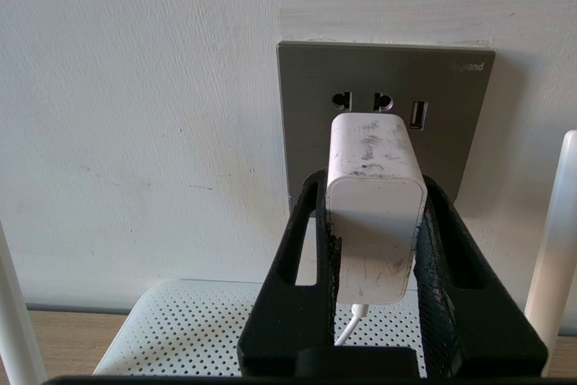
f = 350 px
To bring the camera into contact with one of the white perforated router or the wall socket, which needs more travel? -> The wall socket.
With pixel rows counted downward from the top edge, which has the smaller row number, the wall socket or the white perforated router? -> The wall socket.
